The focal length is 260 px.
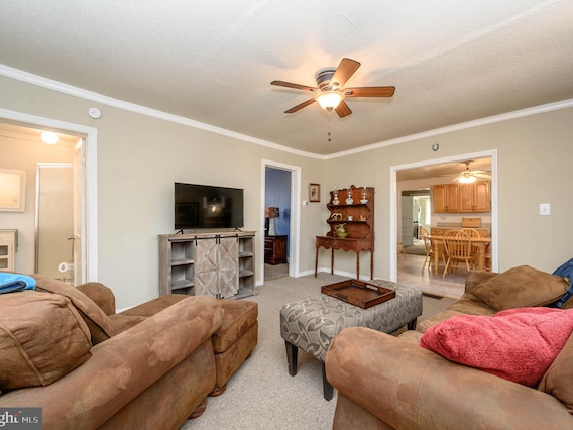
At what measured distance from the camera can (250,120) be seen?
11.4 ft

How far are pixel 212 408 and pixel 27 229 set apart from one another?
13.9ft

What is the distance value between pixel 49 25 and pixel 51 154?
307 cm

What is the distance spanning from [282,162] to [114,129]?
2513 millimetres

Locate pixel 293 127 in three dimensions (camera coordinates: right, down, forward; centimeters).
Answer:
(10, -124, 370)

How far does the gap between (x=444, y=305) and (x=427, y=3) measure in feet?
10.6

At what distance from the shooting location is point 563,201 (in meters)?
2.76

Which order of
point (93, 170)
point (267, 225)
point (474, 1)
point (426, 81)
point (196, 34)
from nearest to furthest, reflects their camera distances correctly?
point (474, 1), point (196, 34), point (426, 81), point (93, 170), point (267, 225)

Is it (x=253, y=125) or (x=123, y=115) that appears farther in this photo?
(x=253, y=125)

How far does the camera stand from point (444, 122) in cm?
341

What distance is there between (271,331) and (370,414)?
1.74m

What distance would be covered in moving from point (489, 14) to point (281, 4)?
1.32 metres

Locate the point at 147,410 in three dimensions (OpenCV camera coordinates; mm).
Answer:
(-571, 808, 1096)

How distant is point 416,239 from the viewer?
11501 mm

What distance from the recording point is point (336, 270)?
5.16 m

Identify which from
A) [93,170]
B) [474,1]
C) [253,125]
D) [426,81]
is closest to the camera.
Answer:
[474,1]

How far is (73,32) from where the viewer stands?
1888 millimetres

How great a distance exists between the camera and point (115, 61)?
7.27ft

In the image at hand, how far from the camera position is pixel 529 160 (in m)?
2.97

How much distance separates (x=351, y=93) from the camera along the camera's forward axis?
2171mm

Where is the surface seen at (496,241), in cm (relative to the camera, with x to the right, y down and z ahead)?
(267, 34, 319)

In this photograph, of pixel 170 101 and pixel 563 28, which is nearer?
pixel 563 28

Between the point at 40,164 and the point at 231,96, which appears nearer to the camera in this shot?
the point at 231,96
